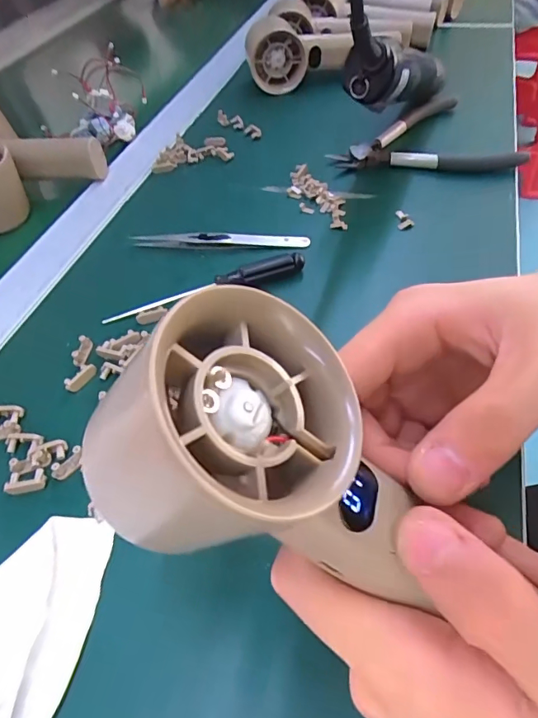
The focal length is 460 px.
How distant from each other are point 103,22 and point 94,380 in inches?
56.33

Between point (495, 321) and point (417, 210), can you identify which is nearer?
point (495, 321)

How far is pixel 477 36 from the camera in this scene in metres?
0.542

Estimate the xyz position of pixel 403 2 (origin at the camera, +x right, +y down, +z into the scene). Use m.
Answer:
(0.153, -0.404, 0.523)

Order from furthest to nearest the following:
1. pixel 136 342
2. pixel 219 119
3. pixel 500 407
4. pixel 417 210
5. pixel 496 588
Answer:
pixel 219 119 → pixel 417 210 → pixel 136 342 → pixel 500 407 → pixel 496 588

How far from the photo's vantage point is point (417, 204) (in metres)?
0.346

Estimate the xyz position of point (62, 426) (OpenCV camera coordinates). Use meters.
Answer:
(-0.113, 0.037, 0.251)

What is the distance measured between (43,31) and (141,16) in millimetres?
257

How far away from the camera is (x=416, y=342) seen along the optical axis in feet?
0.514

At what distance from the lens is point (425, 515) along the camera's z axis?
126 mm

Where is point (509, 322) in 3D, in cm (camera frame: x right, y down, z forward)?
(7.8, -1.2, 15.0)

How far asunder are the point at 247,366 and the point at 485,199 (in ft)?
1.023

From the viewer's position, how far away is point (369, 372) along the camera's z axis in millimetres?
155

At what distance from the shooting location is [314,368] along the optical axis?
0.128m

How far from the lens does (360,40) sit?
26.4cm

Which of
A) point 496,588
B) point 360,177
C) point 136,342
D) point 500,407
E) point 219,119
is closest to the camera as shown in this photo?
point 496,588

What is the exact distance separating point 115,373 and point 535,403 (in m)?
0.211

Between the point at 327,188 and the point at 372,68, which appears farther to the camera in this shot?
the point at 327,188

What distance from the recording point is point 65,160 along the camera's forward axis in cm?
37.9

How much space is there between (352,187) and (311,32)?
0.723 feet

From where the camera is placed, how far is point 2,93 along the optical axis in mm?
936

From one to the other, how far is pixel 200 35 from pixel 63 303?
76.2 cm

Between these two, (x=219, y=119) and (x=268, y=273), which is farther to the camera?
(x=219, y=119)
